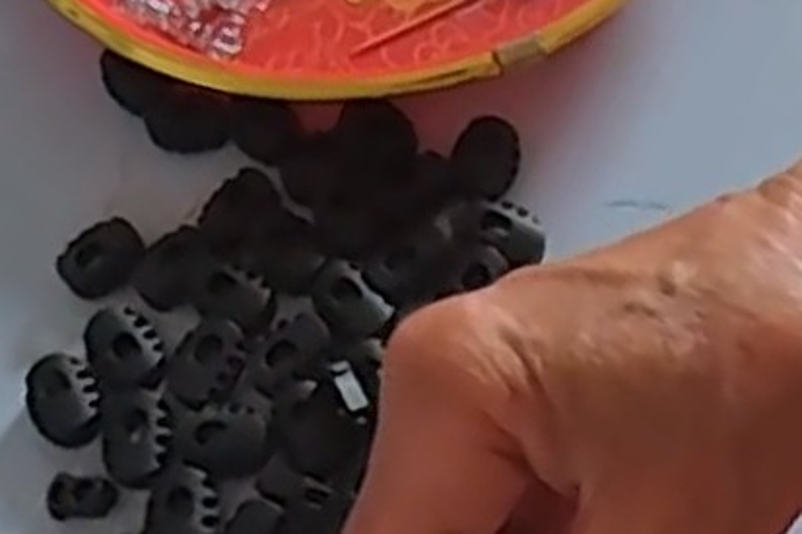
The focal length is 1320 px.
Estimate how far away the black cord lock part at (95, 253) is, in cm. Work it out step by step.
Endpoints: (68, 287), (136, 230)
Actual span: about 2.3 cm
Span in pixels = sqrt((136 - 68)^2 + (287 - 230)^2) = 89 px
Depth = focal length * actual span / span in pixels = 1320 * 2.3 / 89 = 34.1 cm
